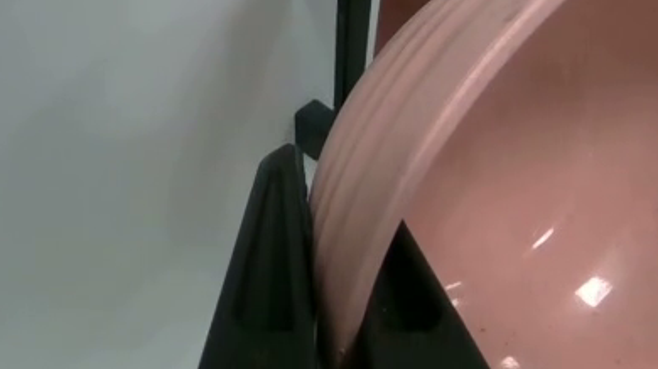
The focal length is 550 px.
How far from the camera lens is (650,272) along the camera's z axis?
17.0 cm

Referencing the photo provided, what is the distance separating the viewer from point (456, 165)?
14.5 cm

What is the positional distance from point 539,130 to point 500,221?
0.027 meters

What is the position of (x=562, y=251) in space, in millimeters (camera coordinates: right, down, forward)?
(68, 20, 166)

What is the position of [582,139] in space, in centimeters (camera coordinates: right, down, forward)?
(6.8, -1.2, 15.4)

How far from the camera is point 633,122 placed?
0.154 meters

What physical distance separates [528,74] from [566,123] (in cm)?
2.1

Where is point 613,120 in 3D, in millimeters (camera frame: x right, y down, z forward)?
(75, -17, 153)

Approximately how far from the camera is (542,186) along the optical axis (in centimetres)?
15.7

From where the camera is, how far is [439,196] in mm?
145

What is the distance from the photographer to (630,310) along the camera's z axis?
0.171 m

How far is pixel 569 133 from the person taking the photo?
152mm

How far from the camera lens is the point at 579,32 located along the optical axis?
0.441 ft

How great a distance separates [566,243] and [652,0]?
6.9 cm

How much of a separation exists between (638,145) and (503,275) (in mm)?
51

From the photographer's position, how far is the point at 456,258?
15.3 cm
